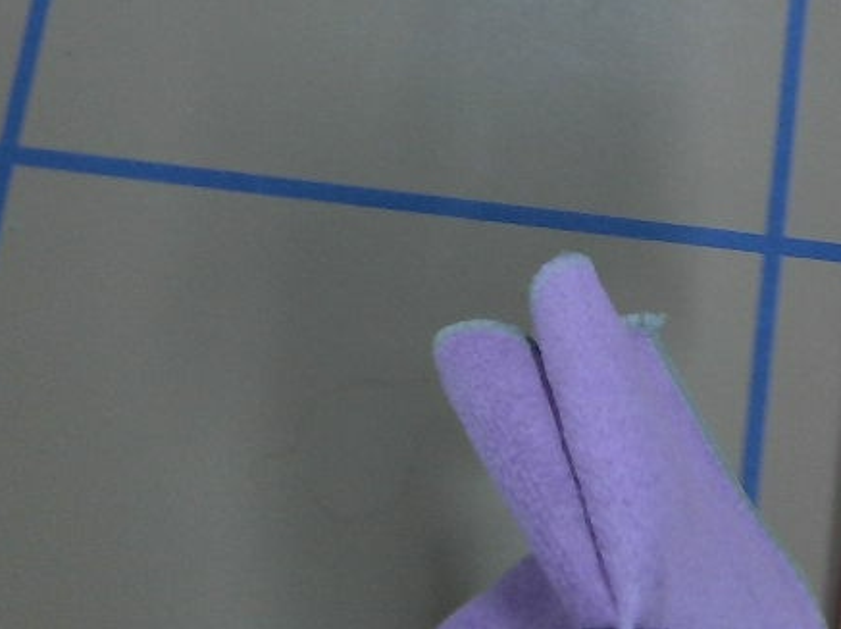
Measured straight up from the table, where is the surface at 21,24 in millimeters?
0 mm
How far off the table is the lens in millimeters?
458 mm
